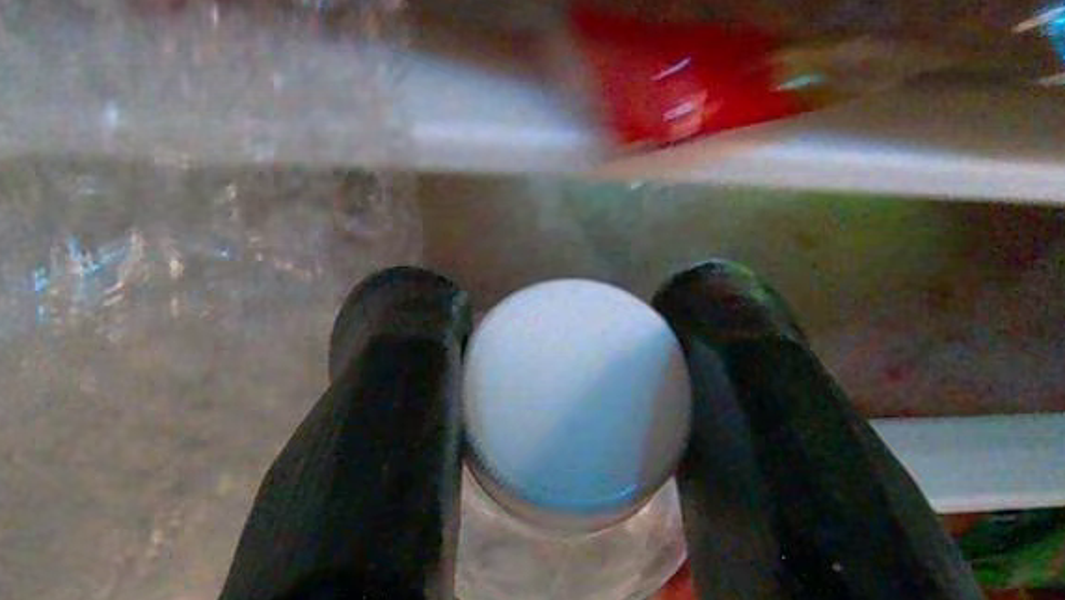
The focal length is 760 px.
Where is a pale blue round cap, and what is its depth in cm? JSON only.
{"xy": [576, 395], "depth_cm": 8.1}
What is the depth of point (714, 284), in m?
0.091
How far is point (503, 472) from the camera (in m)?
0.077
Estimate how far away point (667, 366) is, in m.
0.083
